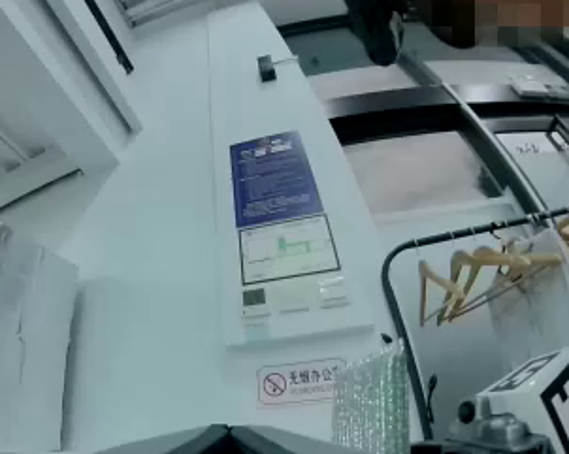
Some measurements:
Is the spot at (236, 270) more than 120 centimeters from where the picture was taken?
no
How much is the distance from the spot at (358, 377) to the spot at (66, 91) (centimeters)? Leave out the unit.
147.7
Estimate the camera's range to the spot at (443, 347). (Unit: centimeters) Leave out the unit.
78.3
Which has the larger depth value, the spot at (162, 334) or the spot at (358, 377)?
spot at (162, 334)
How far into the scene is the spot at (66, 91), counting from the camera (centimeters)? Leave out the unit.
101.1
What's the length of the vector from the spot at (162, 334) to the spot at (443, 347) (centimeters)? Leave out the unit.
88.0
